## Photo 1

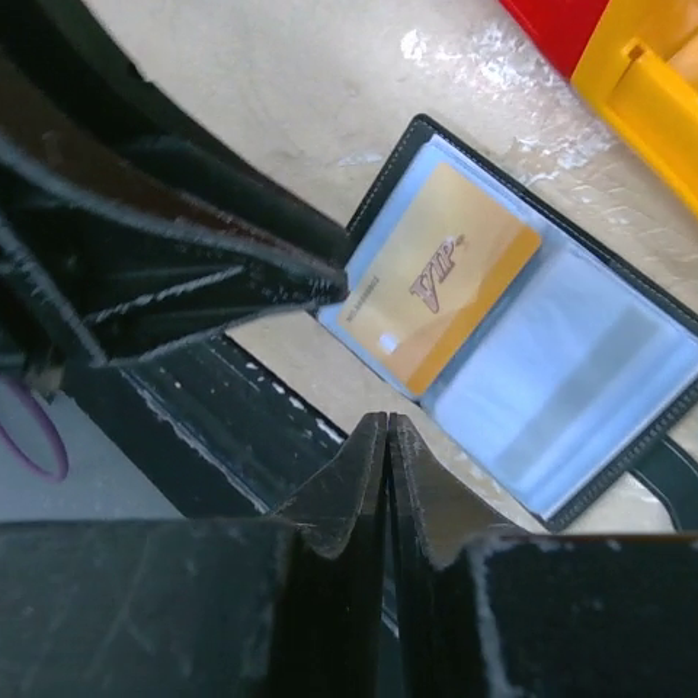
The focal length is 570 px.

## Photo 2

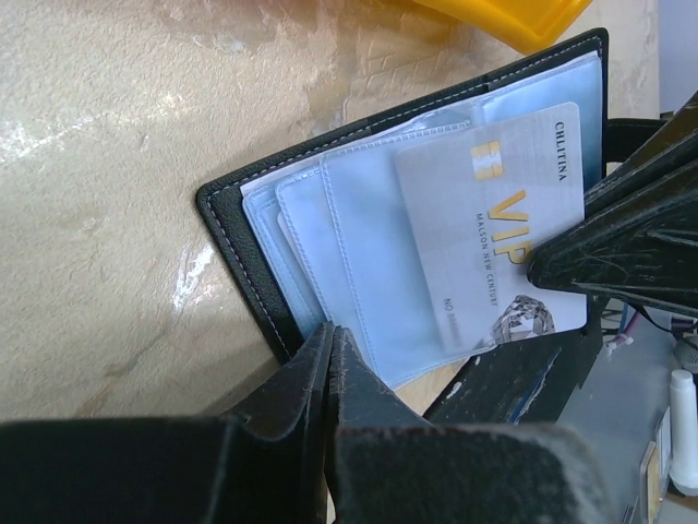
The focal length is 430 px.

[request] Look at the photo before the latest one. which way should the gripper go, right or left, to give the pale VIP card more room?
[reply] left
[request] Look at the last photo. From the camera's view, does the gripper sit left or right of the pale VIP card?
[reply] left
